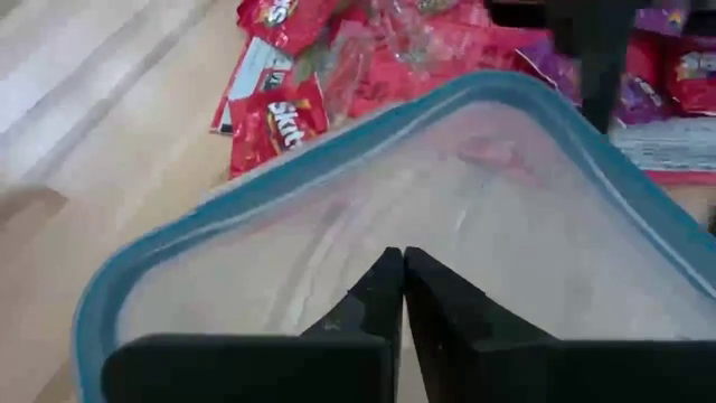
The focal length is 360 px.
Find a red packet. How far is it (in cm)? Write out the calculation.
Location: (264, 133)
Edges: (233, 139), (322, 107)
Size in the image = √((322 - 233)² + (139 - 107)²) = 95 px
Actual size ≈ 5.0 cm
Depth = focal length × actual size / size in the image = 360 × 5.0 / 95 = 18.9 cm
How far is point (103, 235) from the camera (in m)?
0.188
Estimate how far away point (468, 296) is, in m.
0.073
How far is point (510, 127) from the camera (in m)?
0.189
